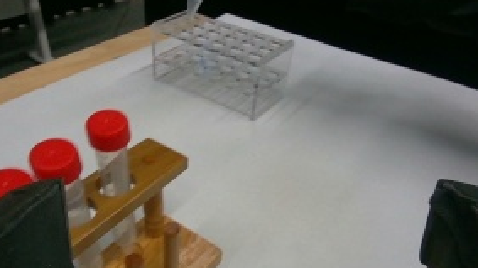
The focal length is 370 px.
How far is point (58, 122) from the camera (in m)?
0.40
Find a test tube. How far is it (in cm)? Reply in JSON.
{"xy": [5, 179], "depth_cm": 14.1}
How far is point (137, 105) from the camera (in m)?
0.44
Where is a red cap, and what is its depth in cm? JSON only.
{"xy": [107, 123], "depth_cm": 17.7}
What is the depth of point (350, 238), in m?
0.30
